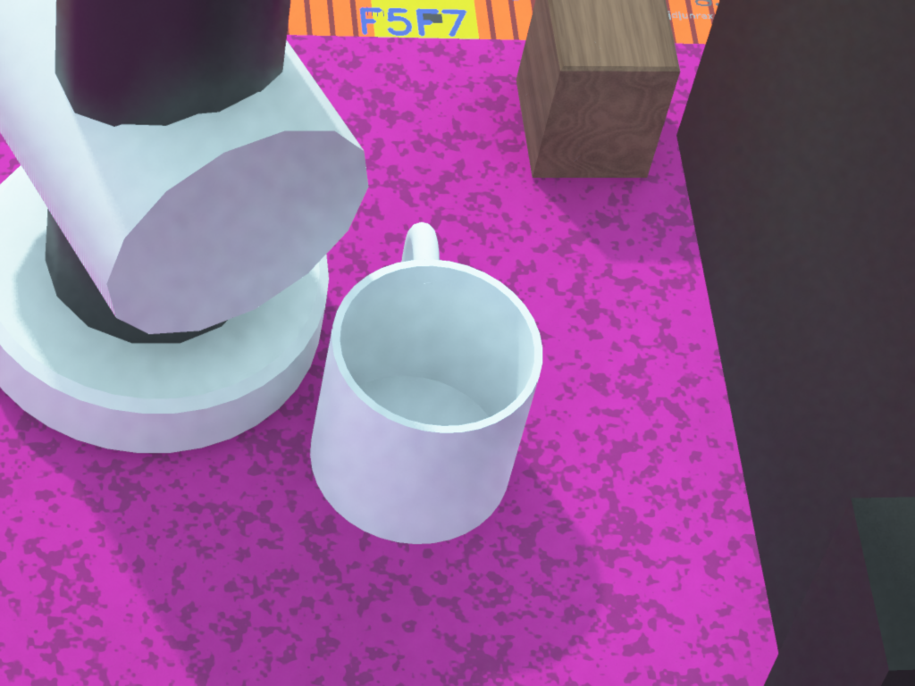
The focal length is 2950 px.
Question: Work out how far the block at column 596, row 87 is from point column 502, row 368.
Answer: Somewhere around 5.3 inches.

Question: depth from camera for the mug at column 426, row 373
Answer: It's roughly 46.0 inches from the lens.

Question: Along the viewing direction, how far away is point column 466, row 19?
Answer: Depth: 91.0 inches.

Question: Work out how far the block at column 596, row 87 is from the camera's viewpoint.
Answer: I'd estimate 47.2 inches.

Question: Tell me the distance between the camera and point column 361, row 219.
Answer: It's about 47.9 inches away.

Question: Need depth of point column 887, row 419 from the camera.
Answer: 34.5 inches.

Question: Give an estimate of the distance between point column 283, row 310 and the mug at column 426, row 373.
Answer: About 2.6 inches apart.

Question: Please tell me the depth of point column 199, row 412 as seen from the camera.
Answer: Looks like 43.9 inches.

